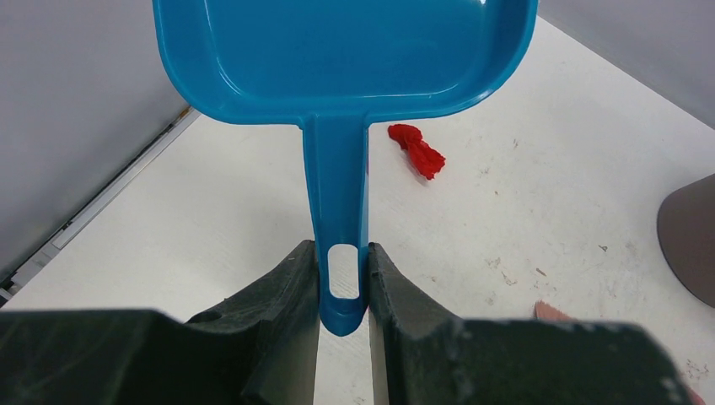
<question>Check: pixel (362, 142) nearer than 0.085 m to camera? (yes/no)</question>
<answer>no</answer>
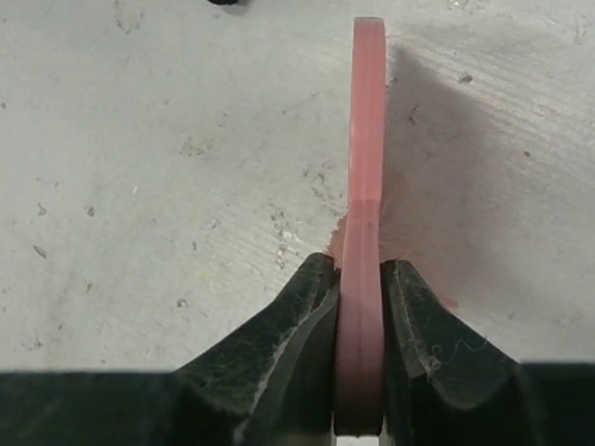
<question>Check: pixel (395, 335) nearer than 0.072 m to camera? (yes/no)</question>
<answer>no</answer>
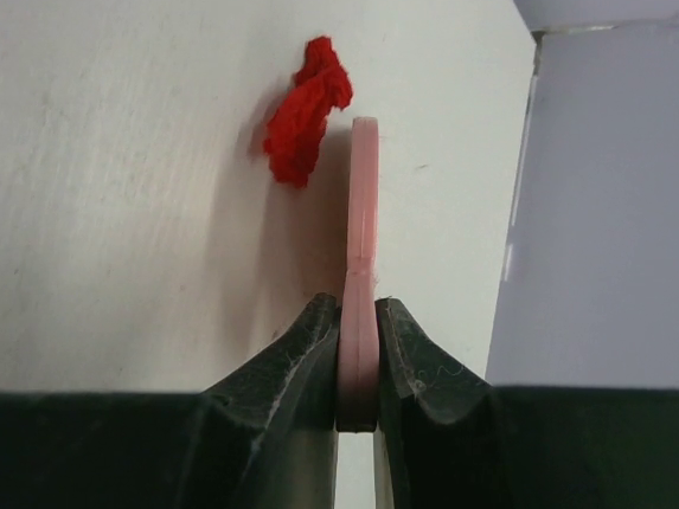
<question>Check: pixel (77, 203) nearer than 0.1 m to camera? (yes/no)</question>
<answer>no</answer>
